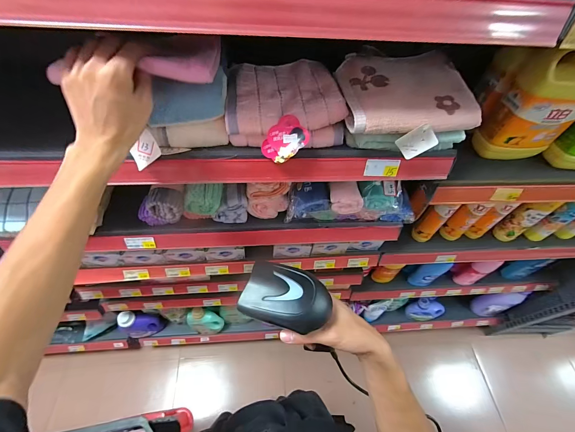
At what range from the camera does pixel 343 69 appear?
1.496ft

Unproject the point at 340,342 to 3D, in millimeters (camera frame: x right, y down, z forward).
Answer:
(61, 144, 310)

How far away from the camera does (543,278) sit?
1125mm

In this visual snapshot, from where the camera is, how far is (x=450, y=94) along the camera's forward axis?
1.373ft

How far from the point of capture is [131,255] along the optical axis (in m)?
0.669

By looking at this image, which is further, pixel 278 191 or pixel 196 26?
pixel 278 191

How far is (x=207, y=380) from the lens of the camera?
134.7cm

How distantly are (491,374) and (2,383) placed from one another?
182.4 centimetres

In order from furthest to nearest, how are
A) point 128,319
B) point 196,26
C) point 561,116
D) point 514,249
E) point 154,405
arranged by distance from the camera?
point 154,405 → point 128,319 → point 514,249 → point 561,116 → point 196,26

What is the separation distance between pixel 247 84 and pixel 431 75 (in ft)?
0.985

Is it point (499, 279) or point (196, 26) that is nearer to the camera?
point (196, 26)

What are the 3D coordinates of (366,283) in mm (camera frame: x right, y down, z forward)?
(315, 269, 1091)

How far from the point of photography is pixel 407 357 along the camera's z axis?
1638mm

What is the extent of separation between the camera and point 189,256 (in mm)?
700

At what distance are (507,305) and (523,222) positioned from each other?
28.07 inches

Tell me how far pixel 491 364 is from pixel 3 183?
79.42 inches

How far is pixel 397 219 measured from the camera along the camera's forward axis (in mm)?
638

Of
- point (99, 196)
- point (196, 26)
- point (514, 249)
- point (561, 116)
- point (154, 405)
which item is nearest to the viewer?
point (196, 26)

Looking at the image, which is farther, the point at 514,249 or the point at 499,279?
the point at 499,279

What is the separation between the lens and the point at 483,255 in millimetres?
930

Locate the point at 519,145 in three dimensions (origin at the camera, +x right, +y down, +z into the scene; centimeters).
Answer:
(46.6, -14.1, 55.0)

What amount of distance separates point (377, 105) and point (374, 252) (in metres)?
0.496

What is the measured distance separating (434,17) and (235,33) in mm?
227
